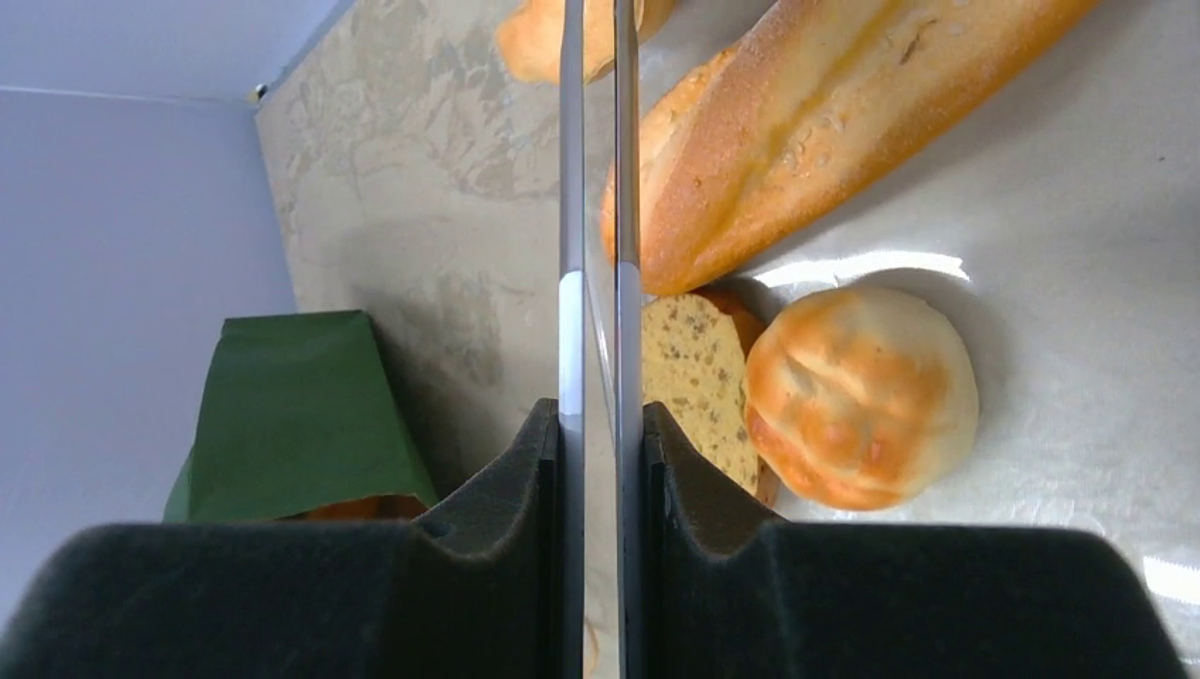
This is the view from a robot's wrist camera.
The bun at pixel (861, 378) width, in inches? 3 inches
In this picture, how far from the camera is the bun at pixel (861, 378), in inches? 7 inches
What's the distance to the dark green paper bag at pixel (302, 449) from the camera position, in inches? 14 inches
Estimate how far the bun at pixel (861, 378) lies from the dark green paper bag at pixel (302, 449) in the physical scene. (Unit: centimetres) 32 centimetres
